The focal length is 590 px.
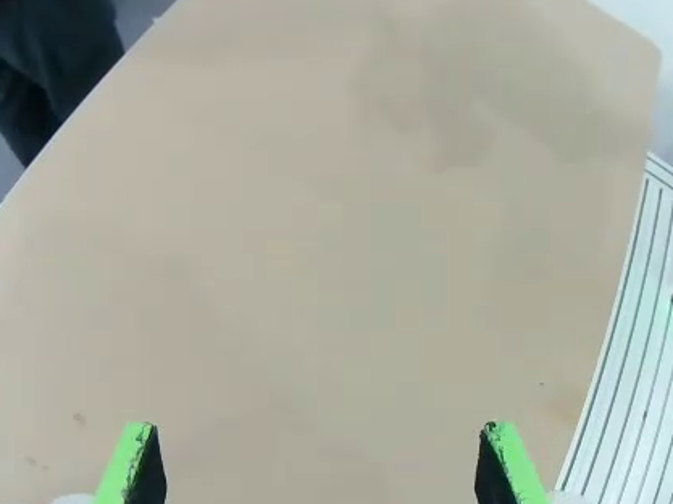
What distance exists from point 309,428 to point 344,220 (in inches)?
7.81

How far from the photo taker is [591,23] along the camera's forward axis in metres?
0.721

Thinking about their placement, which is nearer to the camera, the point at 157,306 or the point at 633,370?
the point at 157,306

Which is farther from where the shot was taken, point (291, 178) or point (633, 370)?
point (633, 370)

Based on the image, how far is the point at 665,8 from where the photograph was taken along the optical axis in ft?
3.438

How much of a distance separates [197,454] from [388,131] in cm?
37.0

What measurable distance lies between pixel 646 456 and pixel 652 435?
0.091 ft

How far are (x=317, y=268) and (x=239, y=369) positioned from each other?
0.116 metres

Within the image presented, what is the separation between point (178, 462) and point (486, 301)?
12.50 inches

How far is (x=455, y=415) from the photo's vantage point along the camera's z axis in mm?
499

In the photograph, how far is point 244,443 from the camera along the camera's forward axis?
470mm

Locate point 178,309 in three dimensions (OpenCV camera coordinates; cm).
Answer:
(-14.1, 5.0, 50.7)

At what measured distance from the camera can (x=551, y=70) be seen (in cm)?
67.0

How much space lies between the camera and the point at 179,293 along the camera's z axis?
512 millimetres

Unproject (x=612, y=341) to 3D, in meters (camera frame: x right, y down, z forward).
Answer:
(0.337, 0.106, 0.653)

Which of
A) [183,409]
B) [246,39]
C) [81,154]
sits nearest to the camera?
[183,409]

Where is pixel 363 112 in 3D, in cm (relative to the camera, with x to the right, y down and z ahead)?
(2.9, -14.8, 60.9)

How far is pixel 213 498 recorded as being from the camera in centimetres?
44.9

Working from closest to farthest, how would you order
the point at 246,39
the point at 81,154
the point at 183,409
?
the point at 183,409 < the point at 81,154 < the point at 246,39

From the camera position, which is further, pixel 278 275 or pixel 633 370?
pixel 633 370

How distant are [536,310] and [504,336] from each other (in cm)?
4.6

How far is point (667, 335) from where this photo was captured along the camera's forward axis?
0.671 metres

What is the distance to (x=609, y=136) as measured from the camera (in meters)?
0.643
